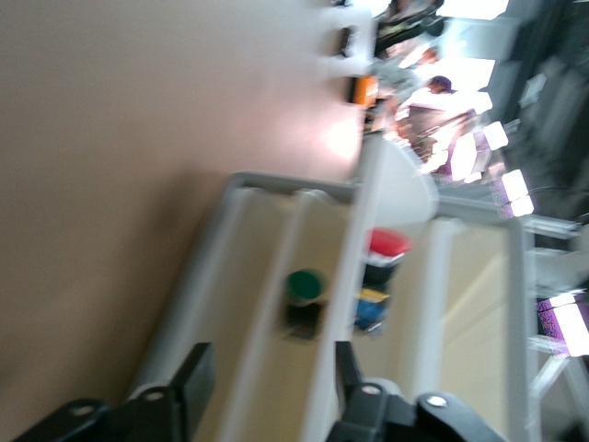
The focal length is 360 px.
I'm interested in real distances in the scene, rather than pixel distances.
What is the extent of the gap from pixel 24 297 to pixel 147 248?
0.312ft

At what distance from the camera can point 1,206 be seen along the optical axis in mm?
161

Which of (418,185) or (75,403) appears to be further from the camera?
(418,185)

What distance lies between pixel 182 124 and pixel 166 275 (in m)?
0.125

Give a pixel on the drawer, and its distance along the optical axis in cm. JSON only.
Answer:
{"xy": [258, 276], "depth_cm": 40.0}

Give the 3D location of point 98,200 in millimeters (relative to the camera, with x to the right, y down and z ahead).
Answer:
(-121, -15, 214)

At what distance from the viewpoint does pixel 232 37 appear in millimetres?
331

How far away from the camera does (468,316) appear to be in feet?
1.264

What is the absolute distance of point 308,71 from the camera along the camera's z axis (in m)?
0.591

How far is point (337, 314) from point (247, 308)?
18.8 centimetres

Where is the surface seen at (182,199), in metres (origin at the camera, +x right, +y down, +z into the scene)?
(-0.098, -0.022, 0.303)

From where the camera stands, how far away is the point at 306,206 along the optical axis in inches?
13.52

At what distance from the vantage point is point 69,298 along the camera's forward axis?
0.681 ft

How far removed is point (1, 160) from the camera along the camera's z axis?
15.7 centimetres

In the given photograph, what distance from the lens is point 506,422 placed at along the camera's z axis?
0.826ft

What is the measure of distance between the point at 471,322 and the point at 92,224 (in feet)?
1.184

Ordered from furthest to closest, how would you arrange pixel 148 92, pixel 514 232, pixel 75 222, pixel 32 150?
pixel 514 232 > pixel 148 92 > pixel 75 222 > pixel 32 150

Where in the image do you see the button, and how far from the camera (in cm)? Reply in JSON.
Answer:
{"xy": [385, 247], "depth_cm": 28.9}

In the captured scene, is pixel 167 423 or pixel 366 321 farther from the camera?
pixel 366 321
